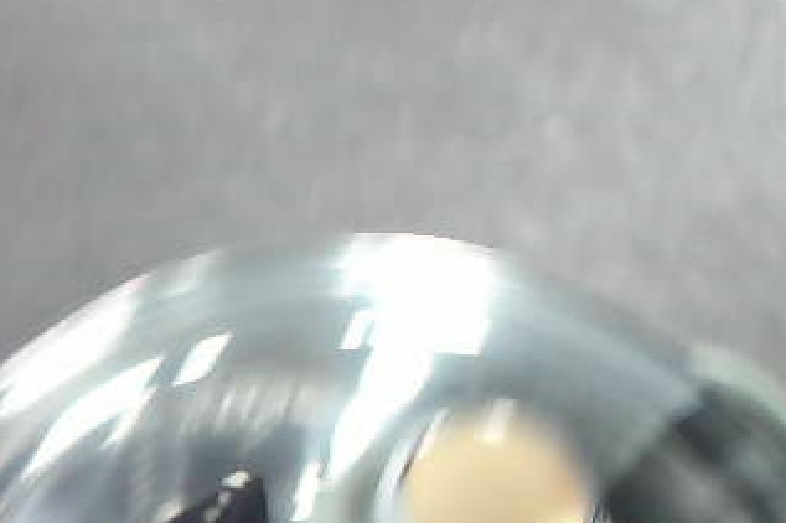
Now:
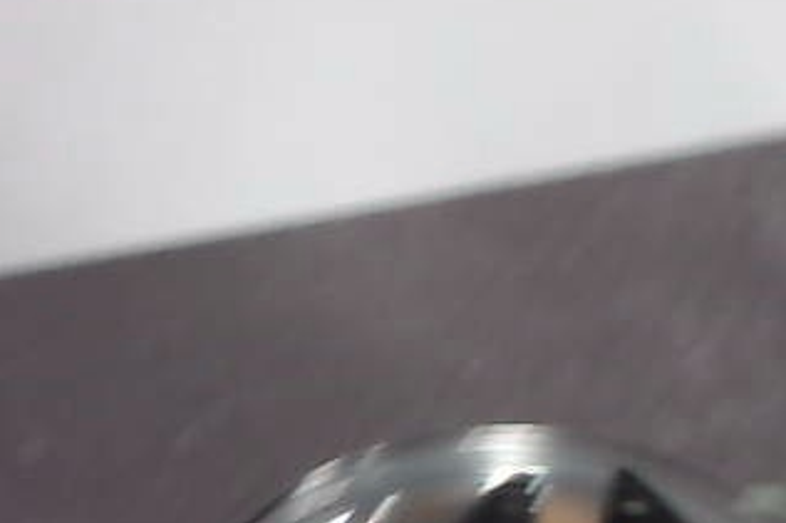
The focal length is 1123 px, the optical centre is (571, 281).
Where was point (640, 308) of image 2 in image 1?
[487, 56]
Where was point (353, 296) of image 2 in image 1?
out of view
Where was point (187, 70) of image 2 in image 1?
out of view
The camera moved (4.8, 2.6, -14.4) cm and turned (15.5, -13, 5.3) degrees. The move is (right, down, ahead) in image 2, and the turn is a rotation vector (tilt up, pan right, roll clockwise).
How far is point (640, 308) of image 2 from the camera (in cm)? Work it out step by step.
Same point in image 1: (487, 56)
Lens distortion: small
Without the rotation = (487, 56) rotated by (-15.5, 13, -5.3) degrees = (738, 360)
Disparity in x = 738 − 640 = 98 px
Pixels from centre = 738 − 571 = 167 px
Depth = (focal length × move right − pixels from centre × move ahead) / disparity = (1123 × 4.8 − 167 × (-14.4)) / 98 = (5390.4 − (-2404.8)) / 98 = 7795.2 / 98 = 79.5 cm
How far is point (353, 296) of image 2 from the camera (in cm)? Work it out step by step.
Same point in image 1: out of view, so can't triangulate
Depth by eye ≈ 77.5 cm
